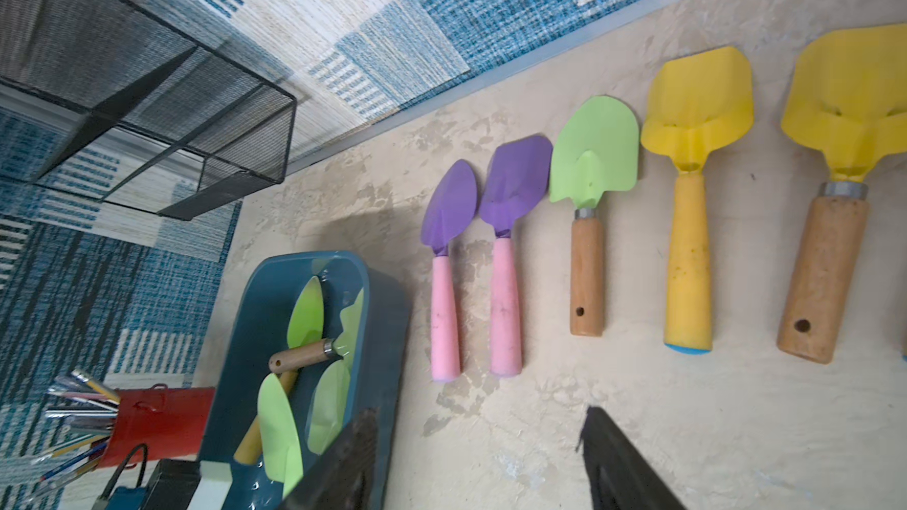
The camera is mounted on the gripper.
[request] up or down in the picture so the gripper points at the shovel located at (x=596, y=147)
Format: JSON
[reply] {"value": "up"}
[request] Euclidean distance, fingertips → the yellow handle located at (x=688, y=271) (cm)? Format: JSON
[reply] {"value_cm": 17.0}
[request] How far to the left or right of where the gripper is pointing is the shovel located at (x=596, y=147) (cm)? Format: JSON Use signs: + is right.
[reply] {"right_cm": 9.2}
